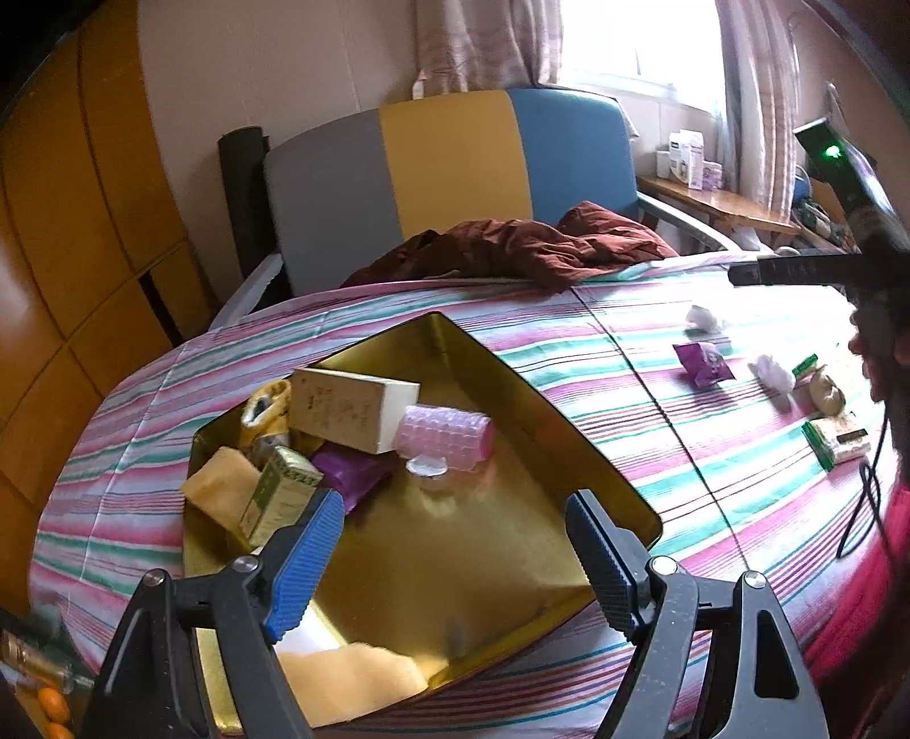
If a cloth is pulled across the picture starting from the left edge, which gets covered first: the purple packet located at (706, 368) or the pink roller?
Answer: the pink roller
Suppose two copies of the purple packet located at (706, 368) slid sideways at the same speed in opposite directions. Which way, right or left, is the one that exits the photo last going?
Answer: left
